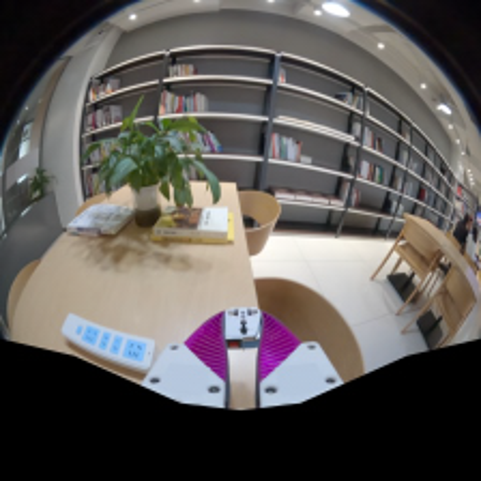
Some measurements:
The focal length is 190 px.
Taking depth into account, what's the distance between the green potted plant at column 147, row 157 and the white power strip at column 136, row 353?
Around 399 millimetres

